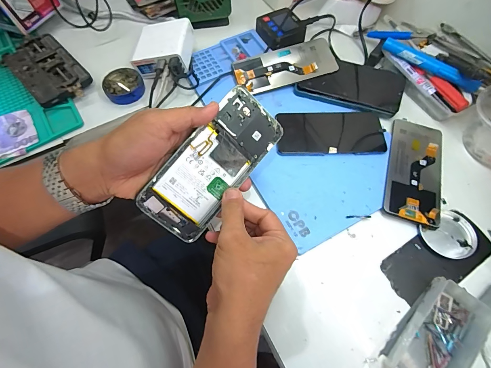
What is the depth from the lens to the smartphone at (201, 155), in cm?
29.1
